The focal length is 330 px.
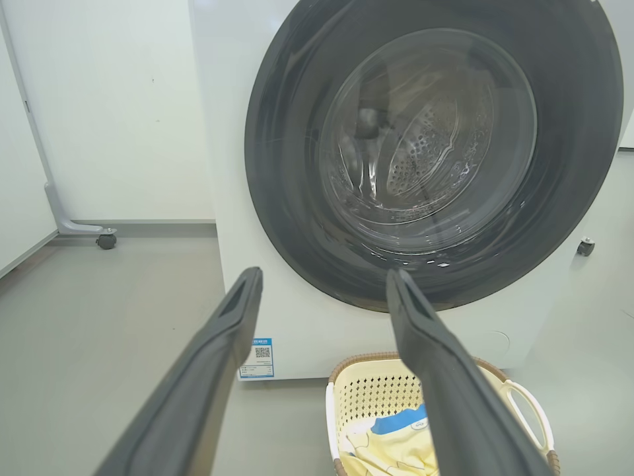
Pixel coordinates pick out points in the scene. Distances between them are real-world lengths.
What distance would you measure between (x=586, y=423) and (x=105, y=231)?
1.37 metres

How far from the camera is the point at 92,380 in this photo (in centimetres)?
64.9

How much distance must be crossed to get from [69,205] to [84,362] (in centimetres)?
62.7

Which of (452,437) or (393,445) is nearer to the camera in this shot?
(452,437)

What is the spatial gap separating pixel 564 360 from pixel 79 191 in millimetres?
1442

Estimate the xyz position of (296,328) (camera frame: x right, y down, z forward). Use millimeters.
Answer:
(-36, 156, 569)

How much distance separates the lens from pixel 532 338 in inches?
24.89

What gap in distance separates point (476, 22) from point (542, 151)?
19.3cm

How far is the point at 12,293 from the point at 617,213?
2.39 m

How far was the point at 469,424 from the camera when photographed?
0.06 m

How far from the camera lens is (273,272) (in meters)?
0.51

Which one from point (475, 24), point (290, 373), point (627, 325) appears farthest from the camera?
point (627, 325)

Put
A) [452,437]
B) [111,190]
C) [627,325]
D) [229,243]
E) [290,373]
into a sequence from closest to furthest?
[452,437] < [229,243] < [290,373] < [627,325] < [111,190]

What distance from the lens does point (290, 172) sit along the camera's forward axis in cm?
42.3

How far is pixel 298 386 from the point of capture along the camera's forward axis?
64.7cm

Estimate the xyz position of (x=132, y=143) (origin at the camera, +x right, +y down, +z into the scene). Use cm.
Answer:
(-56.8, -28.9, 99.0)

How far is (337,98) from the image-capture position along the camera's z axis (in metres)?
0.40

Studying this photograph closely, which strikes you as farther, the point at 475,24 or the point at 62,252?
the point at 62,252

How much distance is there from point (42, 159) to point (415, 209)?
1.12 metres

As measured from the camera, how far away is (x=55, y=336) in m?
0.75

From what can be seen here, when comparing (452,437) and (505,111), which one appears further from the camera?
(505,111)

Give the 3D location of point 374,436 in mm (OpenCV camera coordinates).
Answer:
(81, 285, 468)

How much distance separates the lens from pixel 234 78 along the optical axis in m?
0.37
